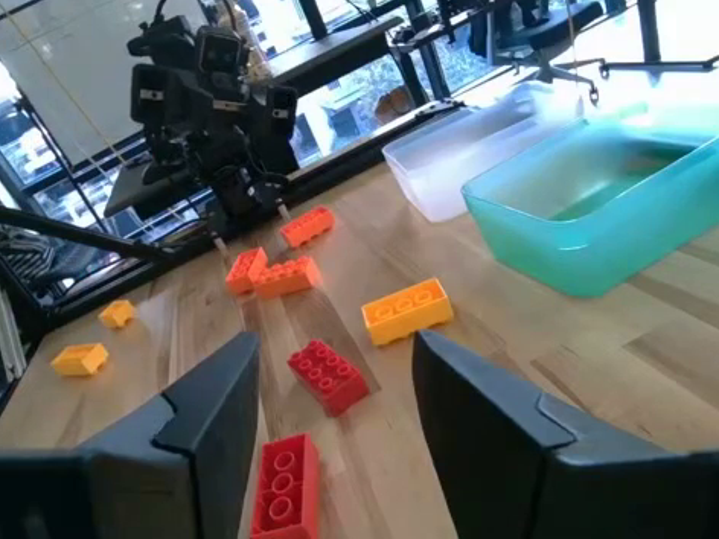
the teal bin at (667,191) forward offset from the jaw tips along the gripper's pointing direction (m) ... 0.210
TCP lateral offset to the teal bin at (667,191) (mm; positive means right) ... 222
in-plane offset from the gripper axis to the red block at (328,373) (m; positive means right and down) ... (0.012, 0.140)
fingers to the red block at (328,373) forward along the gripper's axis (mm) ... 208
